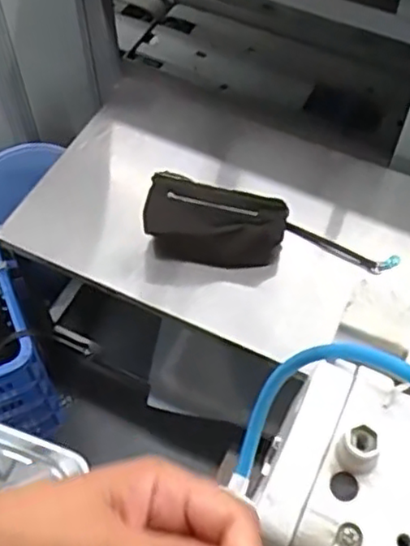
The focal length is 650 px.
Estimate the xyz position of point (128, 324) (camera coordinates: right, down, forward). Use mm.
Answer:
(-161, 107, 1386)

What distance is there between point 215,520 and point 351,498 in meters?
0.07

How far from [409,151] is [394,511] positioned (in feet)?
3.57

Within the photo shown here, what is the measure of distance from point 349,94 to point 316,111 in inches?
3.68

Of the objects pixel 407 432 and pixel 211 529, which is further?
pixel 407 432

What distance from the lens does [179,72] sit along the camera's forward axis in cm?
165.7

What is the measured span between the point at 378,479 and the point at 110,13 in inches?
59.73

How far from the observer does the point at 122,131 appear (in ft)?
4.11

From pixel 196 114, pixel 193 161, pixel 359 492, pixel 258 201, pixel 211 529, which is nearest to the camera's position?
pixel 211 529

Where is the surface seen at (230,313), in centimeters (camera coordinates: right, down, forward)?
(4.4, 6.8, 110.0)

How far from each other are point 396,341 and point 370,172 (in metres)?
0.90

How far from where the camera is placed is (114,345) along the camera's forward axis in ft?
4.66

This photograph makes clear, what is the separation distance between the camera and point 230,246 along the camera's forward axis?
106.1 cm

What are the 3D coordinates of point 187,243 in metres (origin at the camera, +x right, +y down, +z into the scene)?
(-0.028, -0.048, 1.059)

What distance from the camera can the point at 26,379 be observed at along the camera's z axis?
3.881 feet

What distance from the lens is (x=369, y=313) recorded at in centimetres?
35.6

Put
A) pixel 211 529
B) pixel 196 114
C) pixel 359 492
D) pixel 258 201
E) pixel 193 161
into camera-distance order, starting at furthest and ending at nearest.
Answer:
pixel 196 114 → pixel 193 161 → pixel 258 201 → pixel 359 492 → pixel 211 529

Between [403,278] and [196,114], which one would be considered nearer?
[403,278]

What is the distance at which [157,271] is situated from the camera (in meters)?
1.08

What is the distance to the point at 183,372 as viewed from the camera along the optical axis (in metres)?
1.27

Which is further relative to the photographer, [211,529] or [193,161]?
[193,161]

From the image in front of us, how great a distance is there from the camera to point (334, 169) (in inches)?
46.89
